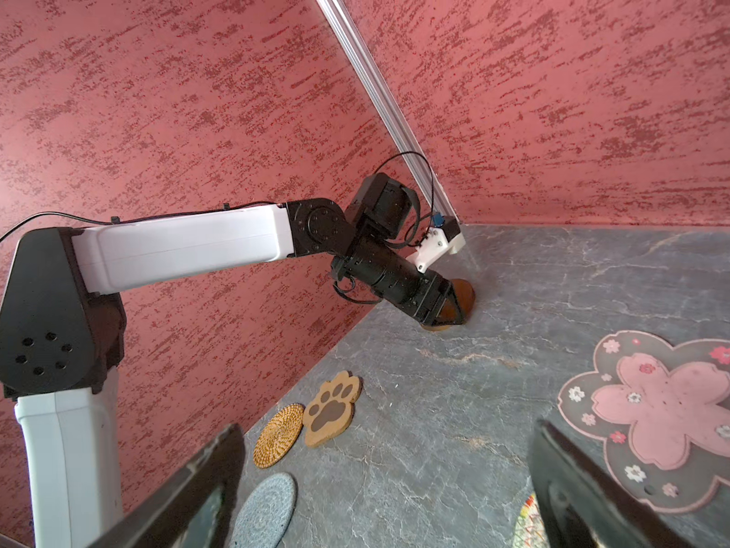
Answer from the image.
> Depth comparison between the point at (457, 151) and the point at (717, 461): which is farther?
The point at (457, 151), I'd say.
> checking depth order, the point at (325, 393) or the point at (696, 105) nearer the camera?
the point at (696, 105)
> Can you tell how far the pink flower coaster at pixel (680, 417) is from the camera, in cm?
The pink flower coaster at pixel (680, 417) sits about 23.6 cm away.
